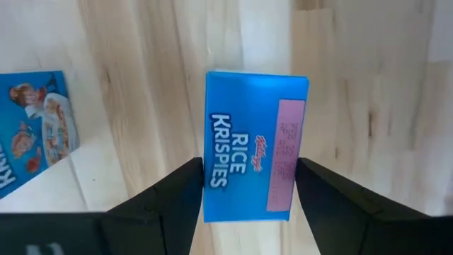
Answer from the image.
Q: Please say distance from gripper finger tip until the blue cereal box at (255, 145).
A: Approximately 14 millimeters.
